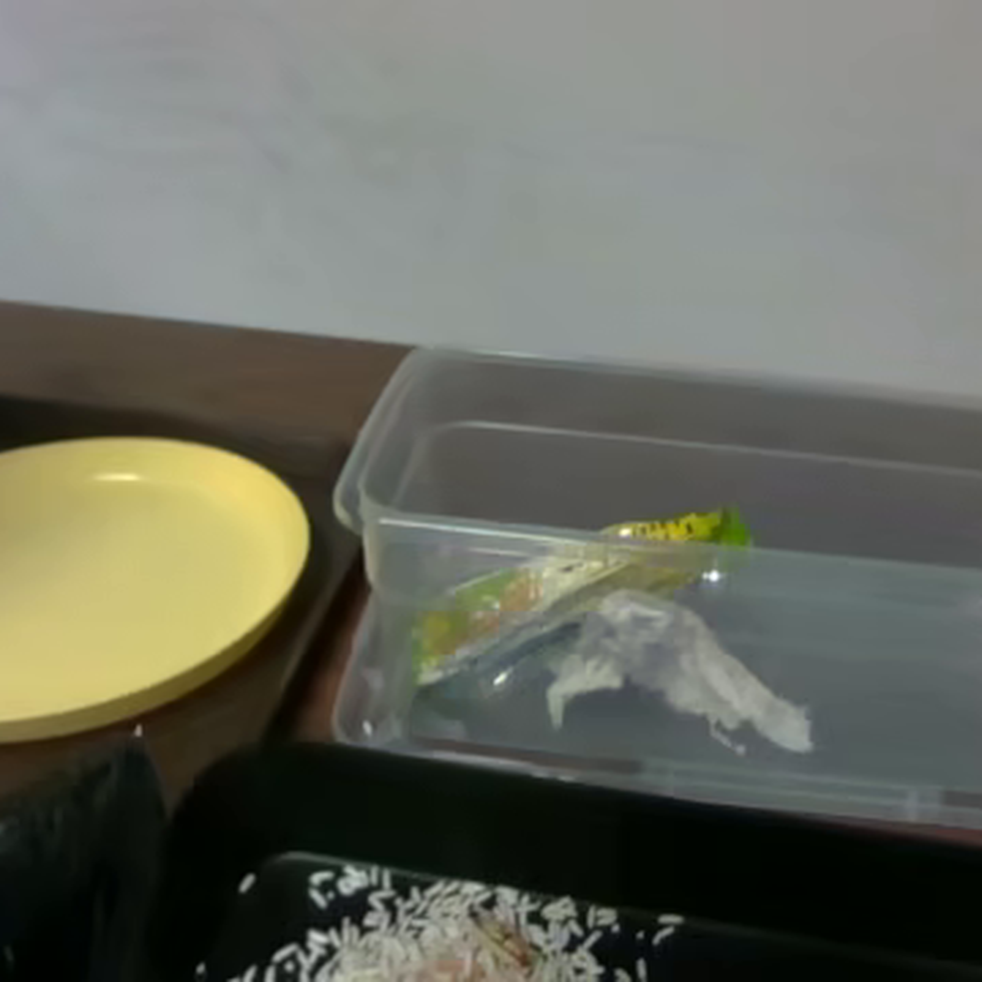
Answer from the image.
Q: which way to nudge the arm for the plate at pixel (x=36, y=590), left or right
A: It's left for the plate at pixel (x=36, y=590).
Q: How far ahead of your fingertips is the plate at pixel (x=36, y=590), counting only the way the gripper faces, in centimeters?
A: 23.2 cm along the approach axis.
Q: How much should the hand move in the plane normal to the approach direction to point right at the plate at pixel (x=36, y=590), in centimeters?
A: The gripper should go 22.0 cm left and 11.4 cm down.
